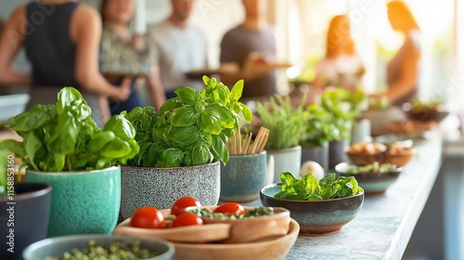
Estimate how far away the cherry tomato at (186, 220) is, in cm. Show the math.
Endpoints: (171, 224), (202, 221)
Physical span ≈ 4.7 cm
Span in the image = sqrt((202 - 171)^2 + (224 - 221)^2) = 31 px
Focal length ≈ 650 px
Depth = focal length * physical span / span in the image = 650 * 4.7 / 31 = 98.5 cm
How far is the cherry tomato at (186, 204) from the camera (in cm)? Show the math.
Endpoints: (170, 212), (199, 201)
Physical span ≈ 5.1 cm
Span in the image = sqrt((199 - 170)^2 + (212 - 201)^2) = 31 px
Depth = focal length * physical span / span in the image = 650 * 5.1 / 31 = 106.9 cm
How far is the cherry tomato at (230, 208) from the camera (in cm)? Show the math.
Endpoints: (214, 209), (244, 210)
Physical span ≈ 4.8 cm
Span in the image = sqrt((244 - 214)^2 + (210 - 209)^2) = 30 px
Depth = focal length * physical span / span in the image = 650 * 4.8 / 30 = 104.0 cm
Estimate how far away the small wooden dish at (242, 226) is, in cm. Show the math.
Endpoints: (204, 223), (290, 213)
Physical span ≈ 12.5 cm
Span in the image = sqrt((290 - 204)^2 + (223 - 213)^2) = 87 px
Depth = focal length * physical span / span in the image = 650 * 12.5 / 87 = 93.4 cm
